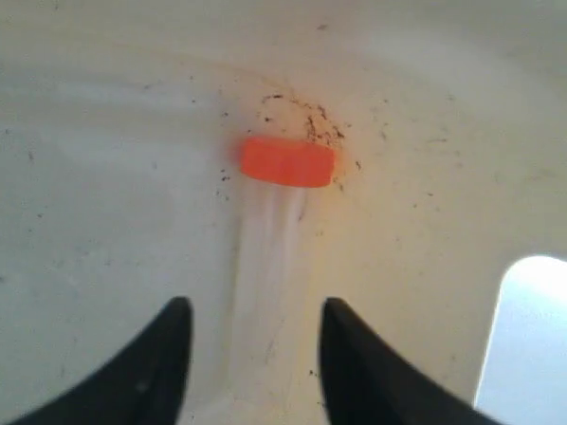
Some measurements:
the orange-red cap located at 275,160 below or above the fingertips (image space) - above
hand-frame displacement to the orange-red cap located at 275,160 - 0.6 cm right, 3.0 cm up and 5.7 cm forward
